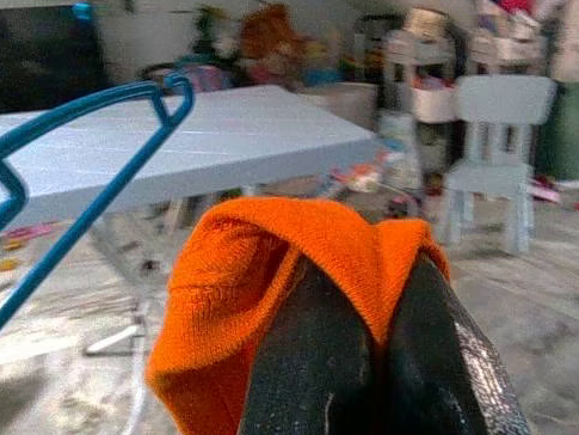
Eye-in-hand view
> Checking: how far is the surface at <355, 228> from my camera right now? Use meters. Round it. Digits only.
0.08
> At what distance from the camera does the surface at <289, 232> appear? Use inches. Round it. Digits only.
3
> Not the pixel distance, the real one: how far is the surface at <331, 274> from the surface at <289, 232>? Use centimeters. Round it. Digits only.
1
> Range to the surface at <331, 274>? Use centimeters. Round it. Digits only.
7
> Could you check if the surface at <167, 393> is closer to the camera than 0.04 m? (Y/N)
N
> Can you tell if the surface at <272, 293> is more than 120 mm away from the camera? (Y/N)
N
